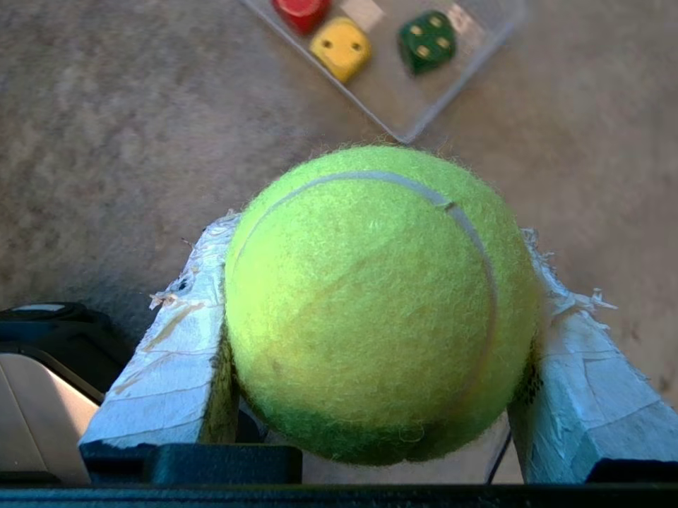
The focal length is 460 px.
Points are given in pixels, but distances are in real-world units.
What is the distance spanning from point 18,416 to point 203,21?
0.440 m

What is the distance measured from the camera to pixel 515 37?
52.3 cm

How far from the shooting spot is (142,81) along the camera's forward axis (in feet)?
1.721

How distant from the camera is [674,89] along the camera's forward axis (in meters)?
0.534

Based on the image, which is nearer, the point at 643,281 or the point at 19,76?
the point at 19,76

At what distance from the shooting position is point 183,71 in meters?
0.524

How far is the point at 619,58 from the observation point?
0.528 m

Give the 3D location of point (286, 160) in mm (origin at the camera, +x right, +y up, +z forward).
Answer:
(-64, 112, 542)

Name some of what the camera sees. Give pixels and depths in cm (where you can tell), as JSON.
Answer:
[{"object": "yellow die", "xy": [341, 46], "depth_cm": 47.0}, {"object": "dark green die", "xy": [427, 41], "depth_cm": 47.0}, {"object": "fuzzy yellow-green tennis ball", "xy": [378, 304]}, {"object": "clear box", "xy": [480, 42]}, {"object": "red die", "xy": [300, 10]}]

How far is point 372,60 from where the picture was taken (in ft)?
1.700

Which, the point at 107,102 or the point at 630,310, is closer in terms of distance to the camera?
the point at 107,102

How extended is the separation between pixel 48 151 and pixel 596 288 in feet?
2.278

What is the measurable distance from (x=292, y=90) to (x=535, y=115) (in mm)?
286

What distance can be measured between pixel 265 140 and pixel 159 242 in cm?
18.2

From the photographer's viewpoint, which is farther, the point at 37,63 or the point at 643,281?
the point at 643,281

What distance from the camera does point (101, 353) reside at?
1.222 feet

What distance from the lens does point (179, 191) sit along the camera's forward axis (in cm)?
54.5

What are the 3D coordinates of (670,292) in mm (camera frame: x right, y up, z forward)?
(414, -48, 574)
